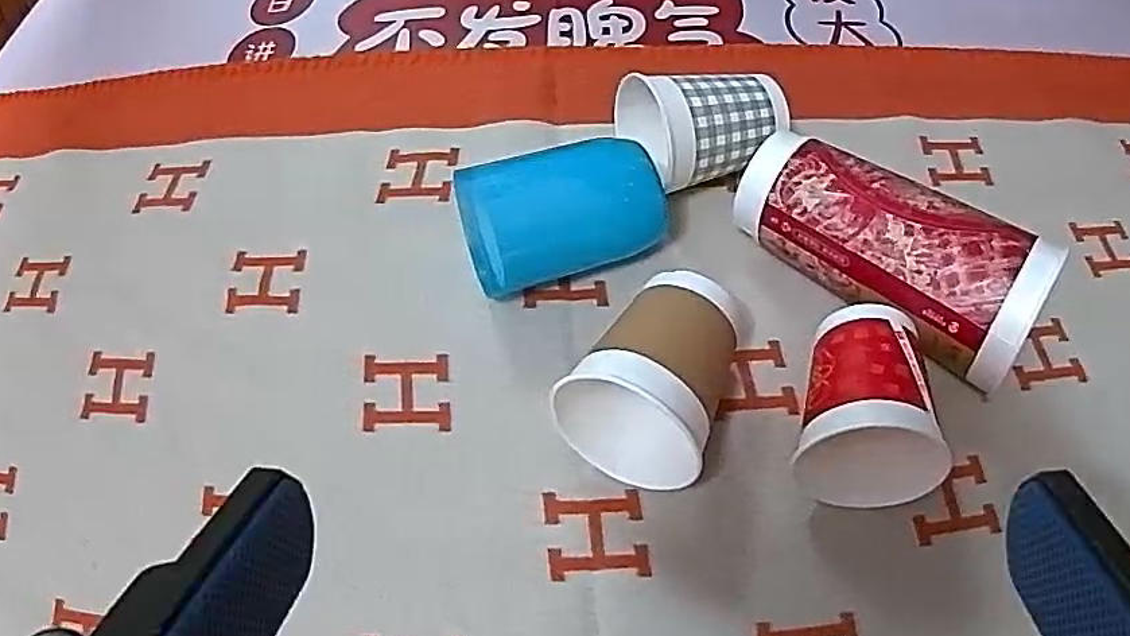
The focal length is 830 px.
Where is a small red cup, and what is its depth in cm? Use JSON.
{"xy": [872, 410], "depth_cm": 34.6}
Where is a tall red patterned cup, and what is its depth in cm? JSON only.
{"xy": [905, 255], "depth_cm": 40.2}
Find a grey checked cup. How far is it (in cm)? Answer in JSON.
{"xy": [706, 123], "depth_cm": 46.7}
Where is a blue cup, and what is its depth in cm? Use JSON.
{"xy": [558, 214], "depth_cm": 42.7}
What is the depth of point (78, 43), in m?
0.597
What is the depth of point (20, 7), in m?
1.447
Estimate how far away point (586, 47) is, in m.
0.594
